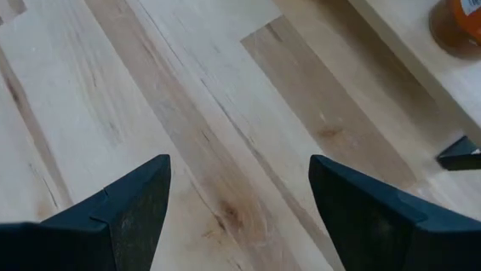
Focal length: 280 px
The orange-labelled spice jar within 10 cm of the fingers' ends? Answer: Nope
